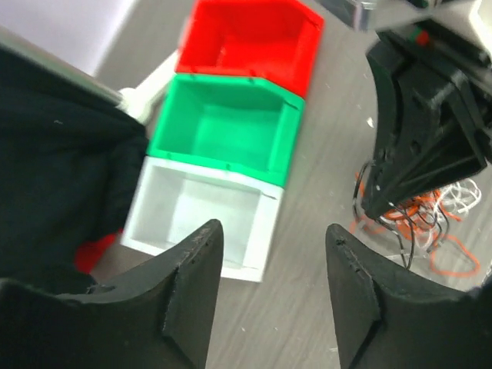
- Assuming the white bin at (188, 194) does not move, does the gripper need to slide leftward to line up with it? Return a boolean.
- true
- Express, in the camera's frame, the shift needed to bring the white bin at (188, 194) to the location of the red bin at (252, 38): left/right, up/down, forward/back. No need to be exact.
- right: 4 in / up: 10 in / forward: 1 in
